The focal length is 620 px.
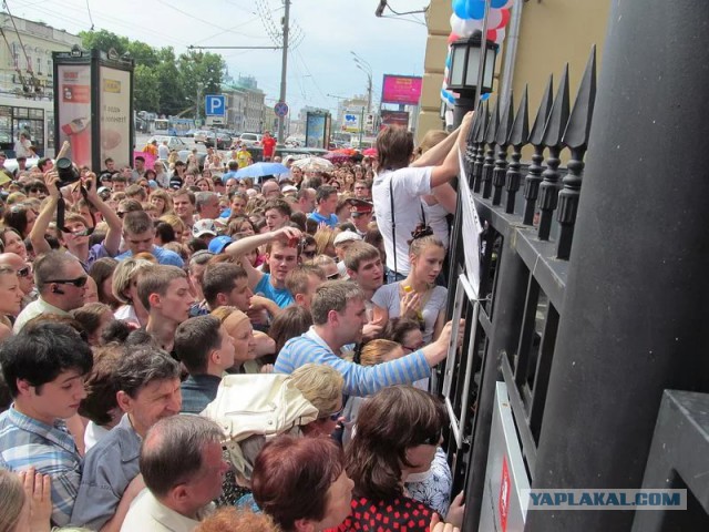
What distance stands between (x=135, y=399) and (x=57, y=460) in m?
0.36

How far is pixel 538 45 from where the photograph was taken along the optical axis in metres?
9.34

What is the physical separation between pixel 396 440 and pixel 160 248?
12.2ft

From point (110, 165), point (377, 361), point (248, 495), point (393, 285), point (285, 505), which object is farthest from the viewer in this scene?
point (110, 165)

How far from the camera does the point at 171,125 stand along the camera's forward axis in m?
65.2

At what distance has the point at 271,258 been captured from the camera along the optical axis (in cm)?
475

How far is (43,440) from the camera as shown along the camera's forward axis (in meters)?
2.29

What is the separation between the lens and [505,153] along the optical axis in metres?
1.79

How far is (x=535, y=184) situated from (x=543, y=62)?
28.9 feet

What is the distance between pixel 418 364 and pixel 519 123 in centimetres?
143

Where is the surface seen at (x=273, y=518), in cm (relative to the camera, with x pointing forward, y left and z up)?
(192, 25, -78)

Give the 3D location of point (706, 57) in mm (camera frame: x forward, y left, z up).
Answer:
(679, -385, 228)

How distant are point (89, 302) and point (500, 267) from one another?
3.25 metres

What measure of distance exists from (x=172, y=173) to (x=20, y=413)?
45.8 feet

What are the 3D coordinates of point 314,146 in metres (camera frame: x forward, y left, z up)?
(42.25, 2.75, 8.10)

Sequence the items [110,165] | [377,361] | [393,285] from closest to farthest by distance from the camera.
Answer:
[377,361] < [393,285] < [110,165]

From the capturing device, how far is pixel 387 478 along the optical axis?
2.15 meters

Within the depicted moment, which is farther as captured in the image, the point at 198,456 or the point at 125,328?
the point at 125,328

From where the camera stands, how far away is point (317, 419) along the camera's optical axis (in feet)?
8.66

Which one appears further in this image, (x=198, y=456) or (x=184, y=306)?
(x=184, y=306)

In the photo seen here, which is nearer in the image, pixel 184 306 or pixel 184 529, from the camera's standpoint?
pixel 184 529

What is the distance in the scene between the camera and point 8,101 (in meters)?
21.2

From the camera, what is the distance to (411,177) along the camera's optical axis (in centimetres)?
334
